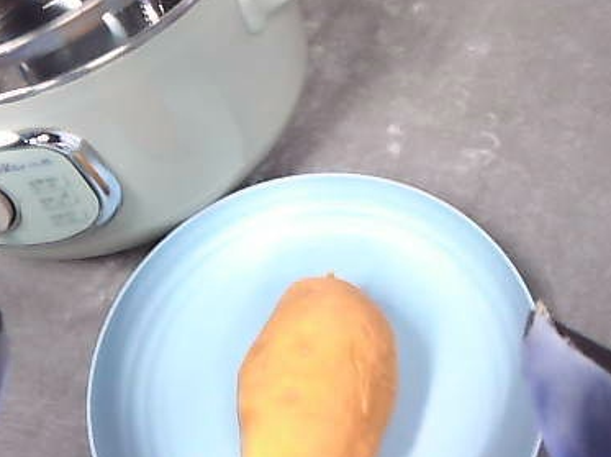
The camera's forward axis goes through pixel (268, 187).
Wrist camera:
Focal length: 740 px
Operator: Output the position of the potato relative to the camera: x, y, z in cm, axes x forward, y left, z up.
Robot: (28.1, -1.9, -6.9)
